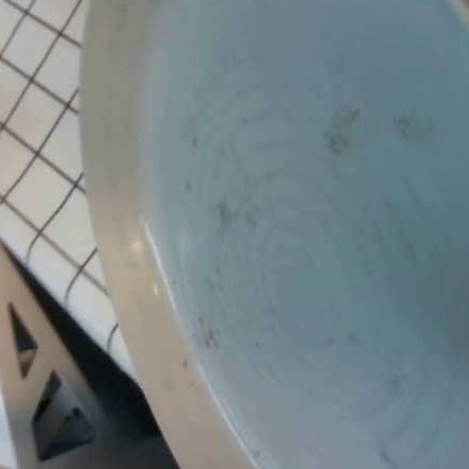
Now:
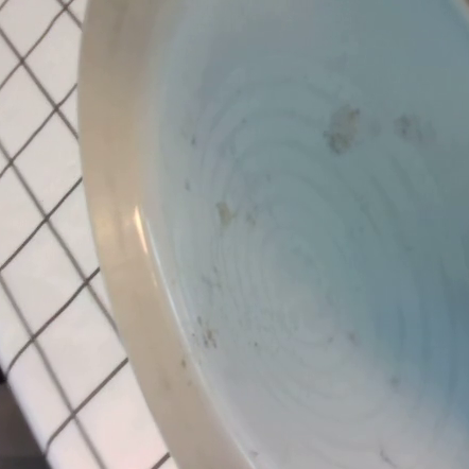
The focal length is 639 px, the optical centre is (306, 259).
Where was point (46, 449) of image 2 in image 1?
hidden
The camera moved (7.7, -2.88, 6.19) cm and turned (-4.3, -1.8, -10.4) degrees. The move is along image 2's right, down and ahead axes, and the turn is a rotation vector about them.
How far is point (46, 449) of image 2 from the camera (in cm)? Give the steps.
Match in image 1: hidden, so can't triangulate
Depth by eye: about 32.8 cm
